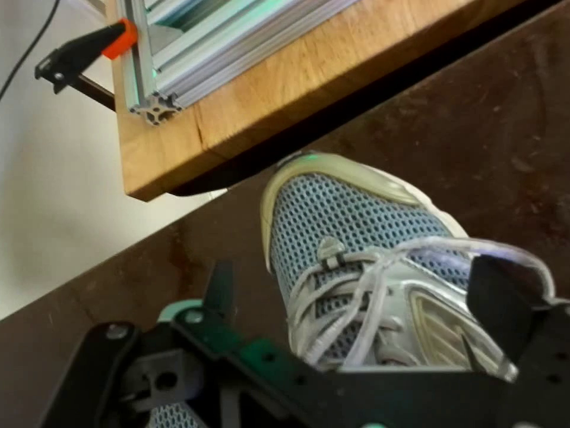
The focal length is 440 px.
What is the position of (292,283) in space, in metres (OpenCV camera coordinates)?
(0.004, 0.036, 0.226)

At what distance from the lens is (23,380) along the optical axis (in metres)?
0.41

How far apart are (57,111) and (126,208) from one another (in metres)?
0.24

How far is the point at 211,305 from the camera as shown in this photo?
0.12 metres

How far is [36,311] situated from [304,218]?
13.23 inches

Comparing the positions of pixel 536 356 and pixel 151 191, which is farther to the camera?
pixel 151 191

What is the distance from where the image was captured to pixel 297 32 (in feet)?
1.17

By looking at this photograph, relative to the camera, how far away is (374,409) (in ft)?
0.26

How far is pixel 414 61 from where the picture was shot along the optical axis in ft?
1.11

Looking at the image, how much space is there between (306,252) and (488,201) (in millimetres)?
108

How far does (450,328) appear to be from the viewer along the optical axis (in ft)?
0.61

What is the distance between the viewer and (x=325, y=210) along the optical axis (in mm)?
227

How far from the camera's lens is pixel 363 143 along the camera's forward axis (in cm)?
29.4

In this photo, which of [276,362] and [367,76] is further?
[367,76]

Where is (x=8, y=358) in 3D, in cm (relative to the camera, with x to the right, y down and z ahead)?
(-28.0, 14.6, 43.2)

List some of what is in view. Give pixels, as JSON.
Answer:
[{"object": "pale lace", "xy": [483, 245]}]

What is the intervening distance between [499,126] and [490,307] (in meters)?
0.15

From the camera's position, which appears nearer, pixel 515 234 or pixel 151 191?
pixel 515 234
